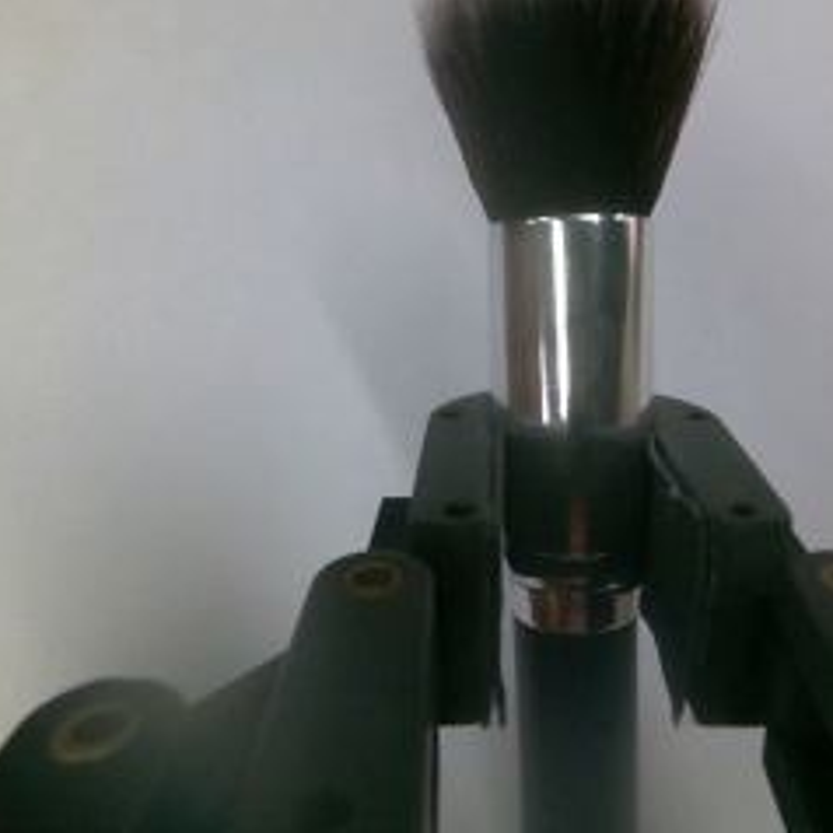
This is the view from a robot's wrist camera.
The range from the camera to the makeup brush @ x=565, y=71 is 78 millimetres.
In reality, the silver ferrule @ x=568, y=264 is 18 millimetres wide.
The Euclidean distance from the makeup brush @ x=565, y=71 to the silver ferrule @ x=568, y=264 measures 20 millimetres.
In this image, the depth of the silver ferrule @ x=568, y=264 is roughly 86 millimetres.
